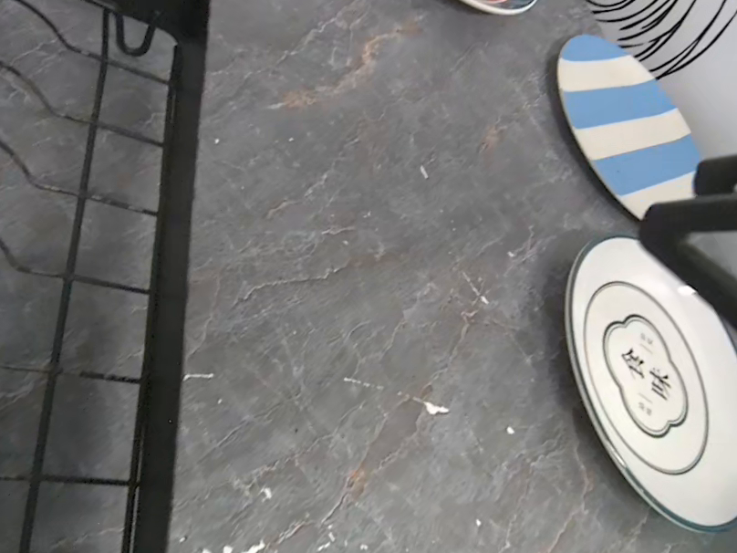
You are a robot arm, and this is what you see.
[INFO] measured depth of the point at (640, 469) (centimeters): 39.9
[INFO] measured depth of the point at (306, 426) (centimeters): 29.6
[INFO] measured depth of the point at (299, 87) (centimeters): 37.6
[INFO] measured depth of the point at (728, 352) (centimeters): 49.6
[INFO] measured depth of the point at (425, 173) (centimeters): 40.8
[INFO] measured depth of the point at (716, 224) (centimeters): 19.8
